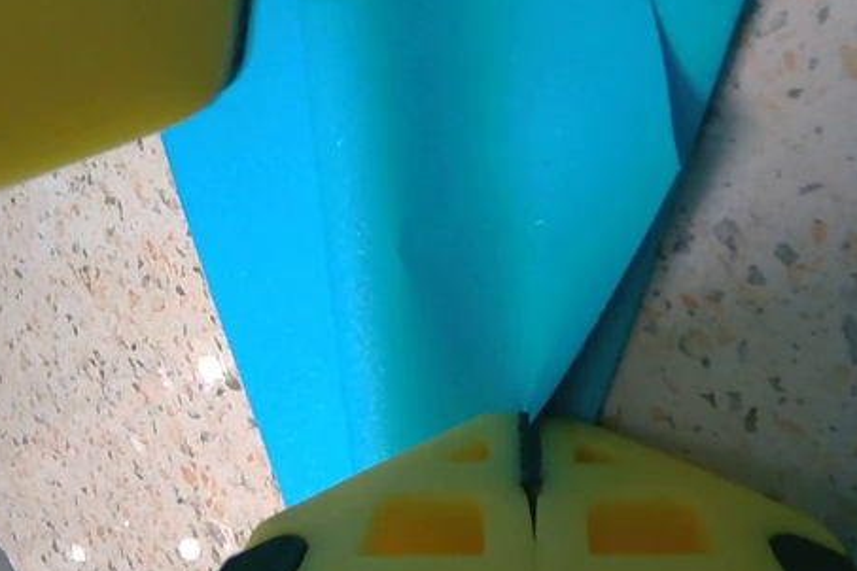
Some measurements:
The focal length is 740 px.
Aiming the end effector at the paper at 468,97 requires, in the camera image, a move up.
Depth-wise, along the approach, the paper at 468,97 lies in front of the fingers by 0.013m.
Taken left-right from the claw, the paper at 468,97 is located 0.008m left.
